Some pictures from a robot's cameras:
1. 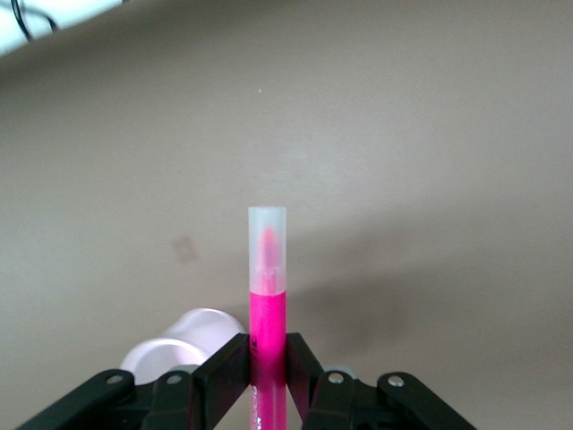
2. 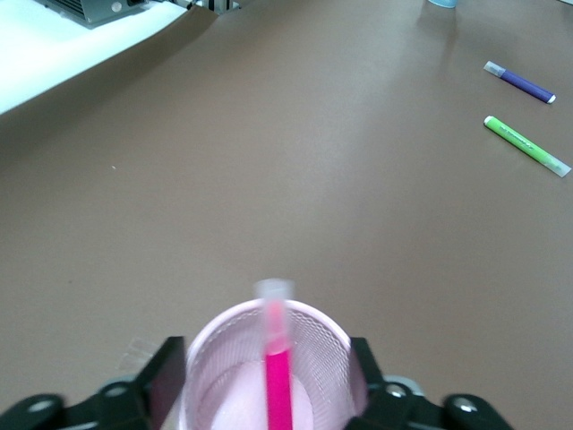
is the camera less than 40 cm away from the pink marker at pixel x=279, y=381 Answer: yes
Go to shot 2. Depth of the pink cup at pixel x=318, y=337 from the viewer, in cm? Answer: about 19.4 cm
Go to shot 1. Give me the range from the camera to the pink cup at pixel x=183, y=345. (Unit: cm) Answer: about 30.6 cm
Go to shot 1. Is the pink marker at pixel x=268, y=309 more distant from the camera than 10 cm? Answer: yes
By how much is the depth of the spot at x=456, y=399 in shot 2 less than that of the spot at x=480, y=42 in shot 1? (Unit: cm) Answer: 23.0 cm
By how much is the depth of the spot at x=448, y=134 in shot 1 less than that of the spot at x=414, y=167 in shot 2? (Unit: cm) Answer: 8.0 cm
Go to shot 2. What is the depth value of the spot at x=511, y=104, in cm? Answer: about 57.0 cm
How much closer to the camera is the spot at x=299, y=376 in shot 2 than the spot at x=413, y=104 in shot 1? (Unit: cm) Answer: 12.1 cm
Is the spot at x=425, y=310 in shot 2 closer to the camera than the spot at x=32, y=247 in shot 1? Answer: yes
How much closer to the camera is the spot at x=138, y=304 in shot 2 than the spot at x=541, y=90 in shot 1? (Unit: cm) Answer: 6.6 cm
